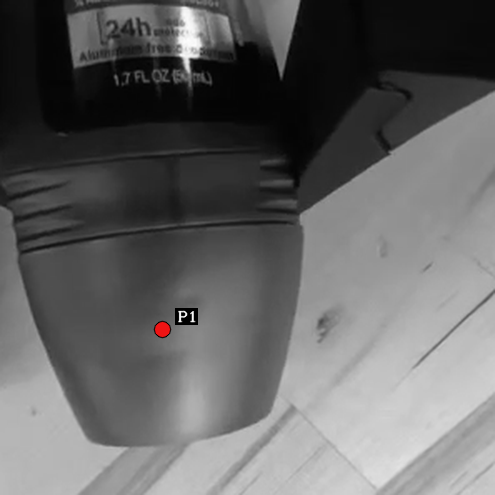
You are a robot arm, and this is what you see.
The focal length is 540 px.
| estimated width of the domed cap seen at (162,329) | 4 cm |
